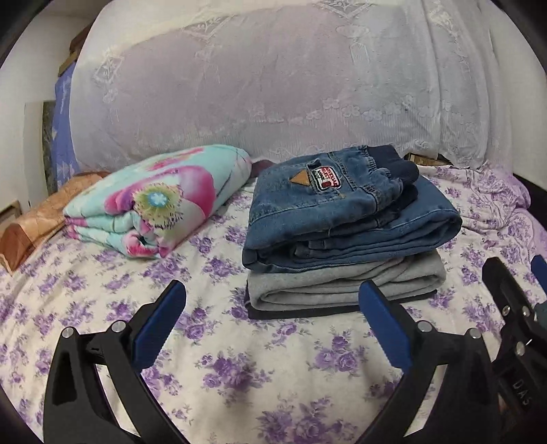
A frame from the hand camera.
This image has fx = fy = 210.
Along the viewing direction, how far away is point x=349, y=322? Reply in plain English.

From the viewpoint of this photo, point x=349, y=322 is 20.4 cm away.

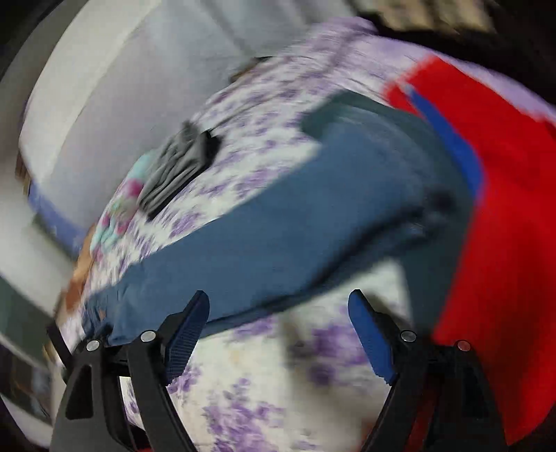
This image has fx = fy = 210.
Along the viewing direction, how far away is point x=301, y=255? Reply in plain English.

From the viewpoint of this photo, point x=301, y=255 is 16.4 cm away.

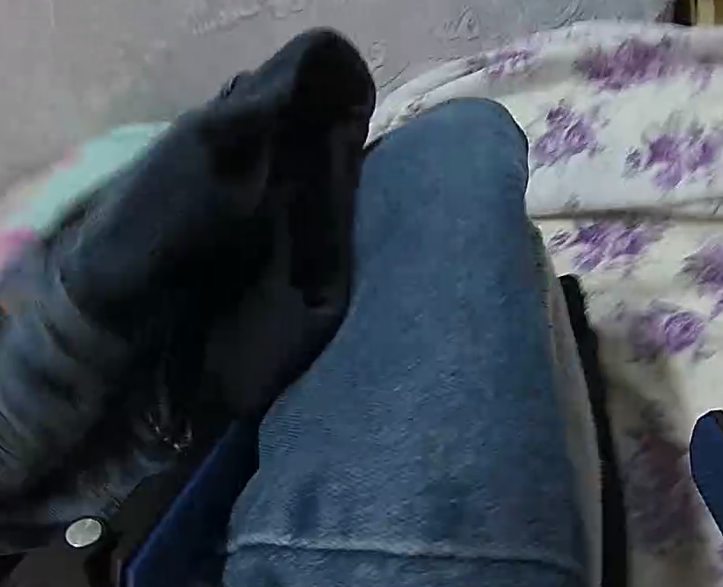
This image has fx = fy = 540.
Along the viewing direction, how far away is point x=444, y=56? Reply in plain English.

From the viewpoint of this photo, point x=444, y=56 is 41.5 cm away.

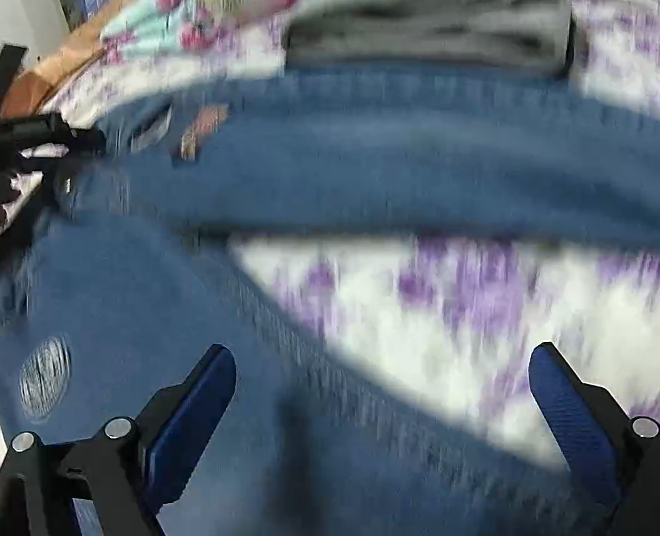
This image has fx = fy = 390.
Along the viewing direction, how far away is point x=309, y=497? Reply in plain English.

From the viewpoint of this photo, point x=309, y=497 is 12.4 cm away.

